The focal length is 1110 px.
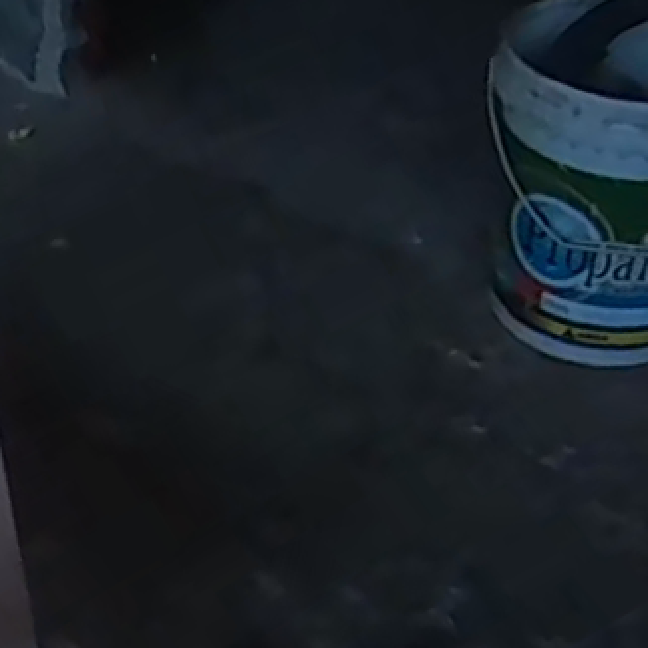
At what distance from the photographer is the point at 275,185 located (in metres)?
1.660

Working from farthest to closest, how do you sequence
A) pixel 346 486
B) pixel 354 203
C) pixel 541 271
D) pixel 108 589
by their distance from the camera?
pixel 354 203 > pixel 541 271 > pixel 346 486 > pixel 108 589

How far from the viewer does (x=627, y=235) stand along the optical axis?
128.5cm

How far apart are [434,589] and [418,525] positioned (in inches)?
3.09

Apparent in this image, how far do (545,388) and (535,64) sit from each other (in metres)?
0.390

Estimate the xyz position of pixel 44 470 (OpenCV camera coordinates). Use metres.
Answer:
(-0.269, 0.140, 1.066)

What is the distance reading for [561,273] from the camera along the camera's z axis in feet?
4.402

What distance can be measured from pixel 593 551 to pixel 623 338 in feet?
0.975

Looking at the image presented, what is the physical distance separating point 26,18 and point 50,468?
3.260 ft

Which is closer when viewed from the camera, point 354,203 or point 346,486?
point 346,486

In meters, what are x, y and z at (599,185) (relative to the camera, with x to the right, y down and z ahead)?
(0.310, -0.156, 1.261)

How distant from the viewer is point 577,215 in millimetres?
1289

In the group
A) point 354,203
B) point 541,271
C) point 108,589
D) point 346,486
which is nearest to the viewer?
point 108,589

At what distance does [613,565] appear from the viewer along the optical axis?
3.924ft

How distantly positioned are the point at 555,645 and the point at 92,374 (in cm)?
54.0

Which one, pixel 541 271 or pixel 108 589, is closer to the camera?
pixel 108 589

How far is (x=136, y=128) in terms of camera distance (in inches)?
75.23

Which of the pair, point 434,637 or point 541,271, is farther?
point 541,271

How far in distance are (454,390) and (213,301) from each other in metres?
0.382

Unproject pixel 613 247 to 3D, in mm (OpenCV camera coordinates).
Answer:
(334, -89, 1294)

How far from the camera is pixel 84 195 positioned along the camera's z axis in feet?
5.737

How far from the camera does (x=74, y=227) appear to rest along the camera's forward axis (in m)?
1.635

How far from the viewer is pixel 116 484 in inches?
43.87
